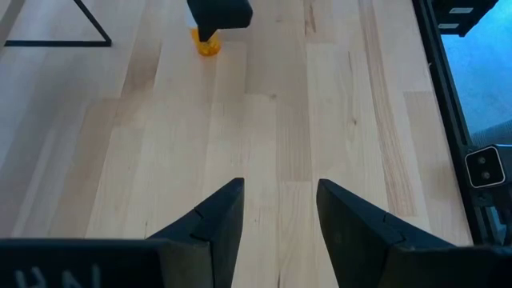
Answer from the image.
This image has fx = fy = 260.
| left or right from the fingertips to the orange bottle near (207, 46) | left |
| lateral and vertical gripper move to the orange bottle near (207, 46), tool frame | left: 89 mm and up: 65 mm |
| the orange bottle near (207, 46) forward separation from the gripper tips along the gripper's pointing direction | 324 mm |
